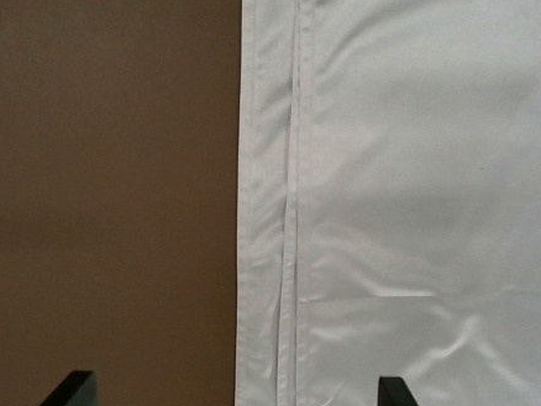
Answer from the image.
Q1. From the viewpoint of this shot, is the cloth at (463, 162) under 22 cm away?
A1. no

Q2. Guess how far pixel (99, 91) is from the lens.
A2. roughly 38.7 cm

Q3. Guess how far pixel (101, 339) is from the lens.
A3. roughly 44.7 cm

Q4. Report the depth value at pixel (287, 178).
A4. roughly 41.3 cm

